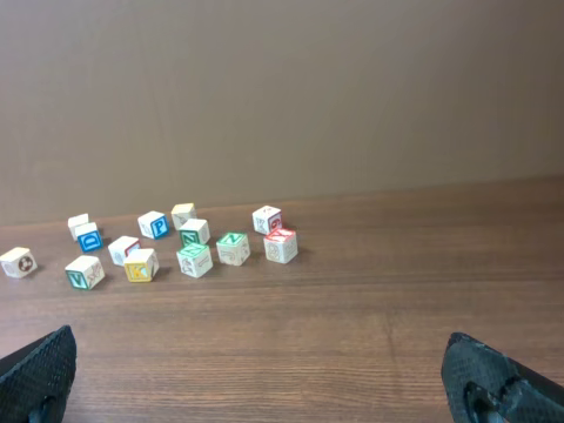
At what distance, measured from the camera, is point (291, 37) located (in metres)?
0.538

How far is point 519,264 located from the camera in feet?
1.361

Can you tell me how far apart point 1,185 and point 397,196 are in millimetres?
684

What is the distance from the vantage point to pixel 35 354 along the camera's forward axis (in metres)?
0.076

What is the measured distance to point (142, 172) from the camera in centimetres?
63.2

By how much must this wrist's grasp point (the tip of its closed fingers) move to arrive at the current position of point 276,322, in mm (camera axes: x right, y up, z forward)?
(0, -75, 281)

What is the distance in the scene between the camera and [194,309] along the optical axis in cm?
40.5

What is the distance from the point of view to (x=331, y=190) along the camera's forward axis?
634mm

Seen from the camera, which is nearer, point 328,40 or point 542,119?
point 328,40

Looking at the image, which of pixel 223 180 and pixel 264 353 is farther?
pixel 223 180

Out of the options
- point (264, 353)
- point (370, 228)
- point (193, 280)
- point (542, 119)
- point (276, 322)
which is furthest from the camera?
point (542, 119)

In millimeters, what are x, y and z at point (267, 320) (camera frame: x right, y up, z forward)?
(-15, -108, 379)

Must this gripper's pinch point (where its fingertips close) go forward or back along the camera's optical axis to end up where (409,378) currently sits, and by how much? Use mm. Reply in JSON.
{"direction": "forward", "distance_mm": 207}

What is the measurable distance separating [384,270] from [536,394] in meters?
0.372

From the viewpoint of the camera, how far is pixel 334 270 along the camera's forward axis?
0.442 meters

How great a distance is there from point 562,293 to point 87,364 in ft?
1.481

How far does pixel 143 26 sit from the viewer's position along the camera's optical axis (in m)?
0.535

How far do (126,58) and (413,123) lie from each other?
0.441 metres

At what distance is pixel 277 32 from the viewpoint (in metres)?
0.535

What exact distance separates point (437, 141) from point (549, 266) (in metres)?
0.250

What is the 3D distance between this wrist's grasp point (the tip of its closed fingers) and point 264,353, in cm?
26.3

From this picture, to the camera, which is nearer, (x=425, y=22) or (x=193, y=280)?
(x=193, y=280)

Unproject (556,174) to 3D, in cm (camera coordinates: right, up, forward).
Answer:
(42.1, 5.7, 60.6)

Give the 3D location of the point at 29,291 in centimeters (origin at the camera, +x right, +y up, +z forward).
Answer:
(-32.4, -10.3, 46.8)

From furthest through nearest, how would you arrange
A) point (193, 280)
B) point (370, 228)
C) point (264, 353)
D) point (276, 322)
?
1. point (370, 228)
2. point (193, 280)
3. point (276, 322)
4. point (264, 353)

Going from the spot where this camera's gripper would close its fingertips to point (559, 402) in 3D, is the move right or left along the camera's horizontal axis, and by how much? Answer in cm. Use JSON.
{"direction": "right", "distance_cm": 5.1}

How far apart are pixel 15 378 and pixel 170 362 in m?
0.296
